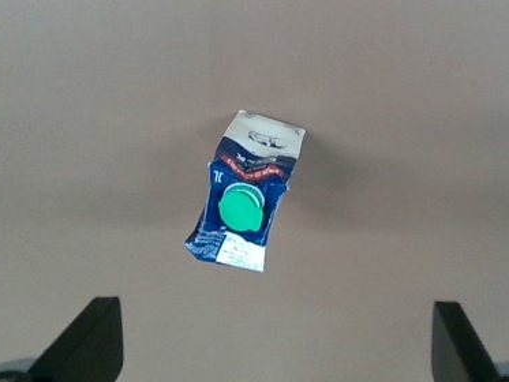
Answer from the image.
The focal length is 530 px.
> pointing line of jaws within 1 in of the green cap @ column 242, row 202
nope
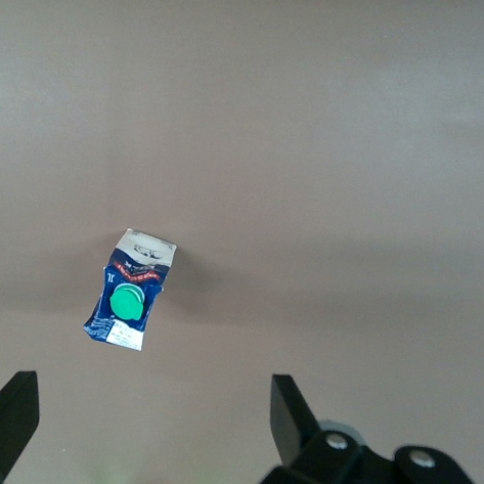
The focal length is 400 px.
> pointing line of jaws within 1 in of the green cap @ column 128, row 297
nope
